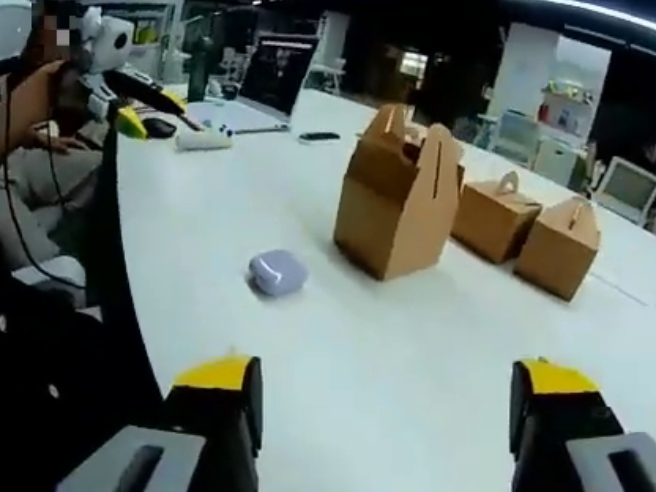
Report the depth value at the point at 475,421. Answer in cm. 21.1 cm.
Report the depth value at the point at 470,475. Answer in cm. 17.1 cm.
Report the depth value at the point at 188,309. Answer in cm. 27.7 cm.
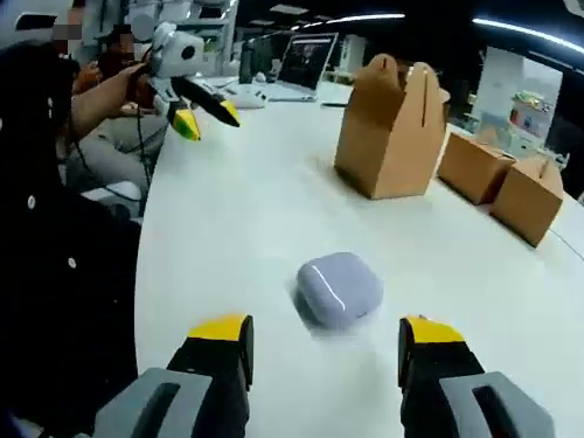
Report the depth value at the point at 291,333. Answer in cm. 13.9 cm.
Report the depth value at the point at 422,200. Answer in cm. 28.7 cm.
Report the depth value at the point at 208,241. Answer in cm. 19.7 cm.
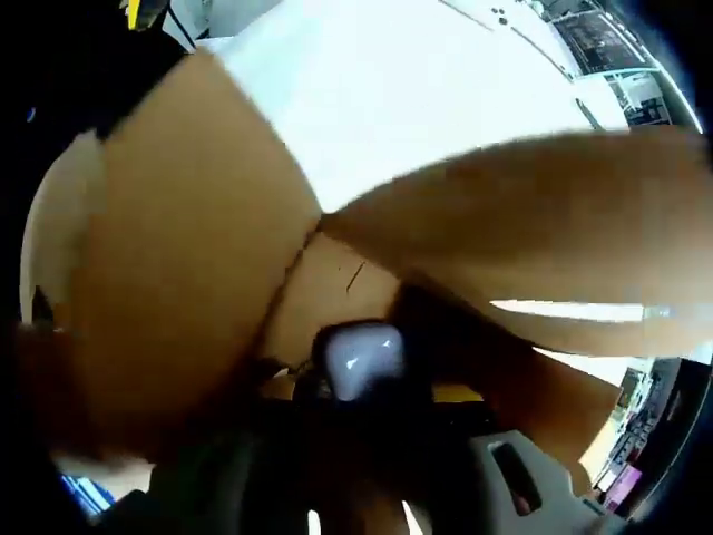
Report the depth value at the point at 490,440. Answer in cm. 5.1 cm.
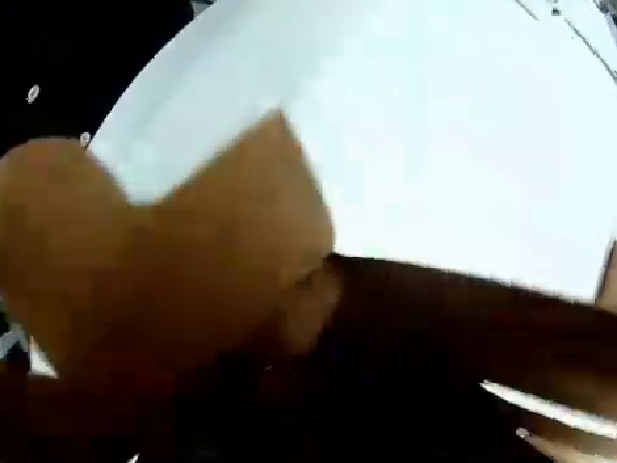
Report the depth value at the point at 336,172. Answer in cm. 14.5 cm.
